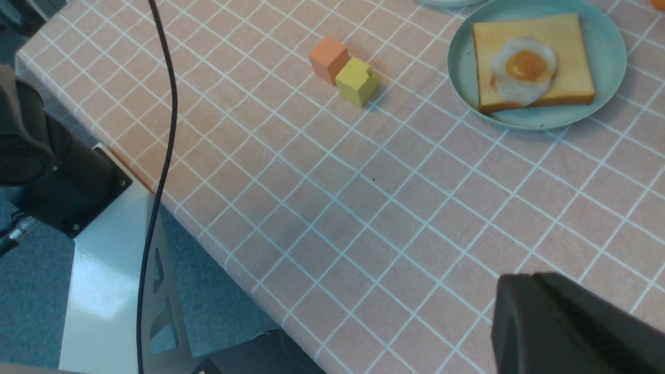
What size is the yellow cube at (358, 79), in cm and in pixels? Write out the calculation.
Physical size ≈ 4.8 cm
Endpoints: (344, 98), (369, 66)
Apparent size = √((369 − 344)² + (98 − 66)²) = 41 px
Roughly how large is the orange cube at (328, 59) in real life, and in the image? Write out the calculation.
Physical size ≈ 4.8 cm
Endpoints: (318, 76), (339, 43)
Apparent size = √((339 − 318)² + (76 − 43)²) = 39 px
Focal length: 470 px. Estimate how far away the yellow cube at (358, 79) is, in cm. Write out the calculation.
Depth = focal length × physical size / apparent size = 470 × 4.8 / 41 = 55.0 cm
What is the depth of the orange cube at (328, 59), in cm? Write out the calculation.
Depth = focal length × physical size / apparent size = 470 × 4.8 / 39 = 57.8 cm
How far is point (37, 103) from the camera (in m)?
0.486
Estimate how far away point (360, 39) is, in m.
0.614
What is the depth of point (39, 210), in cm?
51.7
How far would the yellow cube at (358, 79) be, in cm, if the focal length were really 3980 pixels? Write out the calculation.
Depth = focal length × physical size / apparent size = 3980 × 4.8 / 41 = 466.0 cm
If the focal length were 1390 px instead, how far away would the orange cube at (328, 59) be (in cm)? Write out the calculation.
Depth = focal length × physical size / apparent size = 1390 × 4.8 / 39 = 171.1 cm
